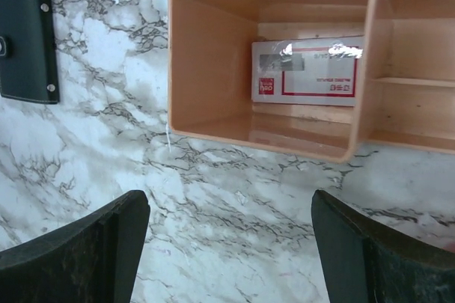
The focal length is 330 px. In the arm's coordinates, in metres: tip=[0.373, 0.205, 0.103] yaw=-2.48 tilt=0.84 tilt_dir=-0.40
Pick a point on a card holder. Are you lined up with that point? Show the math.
Card holder: at (20, 7)
Where the gripper would land if lowered vertically: (291, 164)
Offset right in the image ≈ -0.255 m
Offset up in the image ≈ 0.130 m
Image right, in the arm's axes = (cos(yaw), sin(yaw)) = (cos(-2.48), sin(-2.48)) = (-0.789, -0.614)
Image up, in the arm's axes = (-sin(yaw), cos(yaw)) = (0.614, -0.789)
Move = offset right × image right + offset up × image up = -0.255 × (-0.789, -0.614) + 0.130 × (0.614, -0.789) = (0.281, 0.054) m
Goal = tip + move = (0.373, 0.205) + (0.281, 0.054) = (0.654, 0.259) m
Distance to move = √(0.281² + 0.054²) = 0.286 m
Lined up (within 0.02 m)? 0.286 ≥ 0.02, so no
